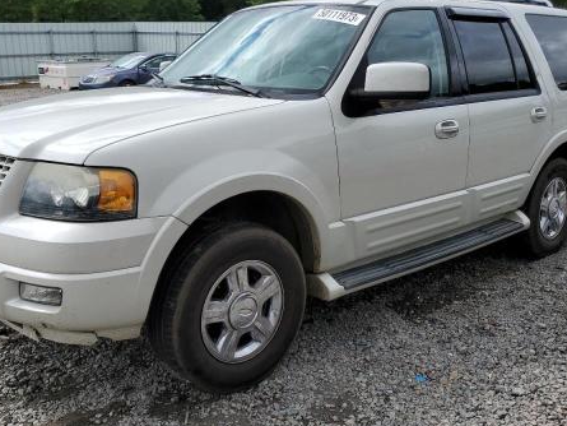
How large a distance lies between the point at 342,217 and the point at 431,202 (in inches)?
30.7

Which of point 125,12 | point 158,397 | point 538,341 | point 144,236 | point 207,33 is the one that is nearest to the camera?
point 144,236

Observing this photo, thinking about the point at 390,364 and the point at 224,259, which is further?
the point at 390,364

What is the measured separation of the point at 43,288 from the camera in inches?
105

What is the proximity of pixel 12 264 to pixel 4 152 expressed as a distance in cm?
51

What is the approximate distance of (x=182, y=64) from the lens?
4340 millimetres

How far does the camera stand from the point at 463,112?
4.13 meters

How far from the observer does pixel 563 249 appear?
5602mm

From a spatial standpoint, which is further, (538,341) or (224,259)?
(538,341)

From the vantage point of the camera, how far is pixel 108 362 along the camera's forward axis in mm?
3579

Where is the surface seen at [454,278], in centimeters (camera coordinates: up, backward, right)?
(-49, -490, 128)

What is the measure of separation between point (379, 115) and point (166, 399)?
188 cm

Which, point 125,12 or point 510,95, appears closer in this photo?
point 510,95

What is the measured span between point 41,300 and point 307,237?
1390 millimetres

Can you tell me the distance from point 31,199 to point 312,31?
1.92 metres

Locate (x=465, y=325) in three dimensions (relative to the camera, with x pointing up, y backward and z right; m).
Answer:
(-0.71, -4.11, 1.14)

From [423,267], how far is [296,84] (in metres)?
1.35

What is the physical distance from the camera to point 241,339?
3272 mm

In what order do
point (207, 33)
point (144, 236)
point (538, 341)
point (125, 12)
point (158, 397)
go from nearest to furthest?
point (144, 236) → point (158, 397) → point (538, 341) → point (207, 33) → point (125, 12)

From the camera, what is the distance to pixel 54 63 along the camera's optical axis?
21964 millimetres

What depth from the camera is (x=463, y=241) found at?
4340mm

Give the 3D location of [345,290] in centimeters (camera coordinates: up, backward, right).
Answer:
(-41, -349, 33)

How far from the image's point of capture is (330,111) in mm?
3387
